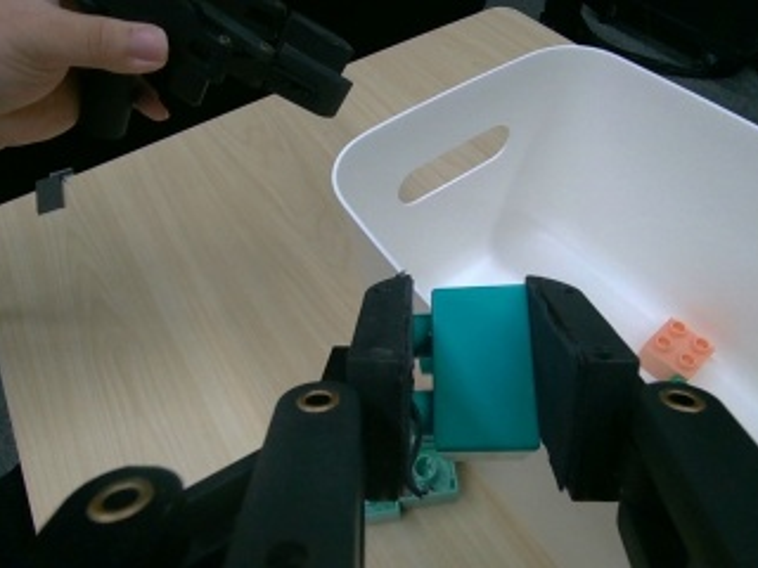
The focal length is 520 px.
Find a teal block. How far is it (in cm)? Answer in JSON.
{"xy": [482, 344], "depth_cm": 9.5}
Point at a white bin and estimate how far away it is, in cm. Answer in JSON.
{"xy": [643, 199], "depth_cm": 31.7}
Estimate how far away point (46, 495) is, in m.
0.297
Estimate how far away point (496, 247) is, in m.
0.382
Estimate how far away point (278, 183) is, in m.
0.447
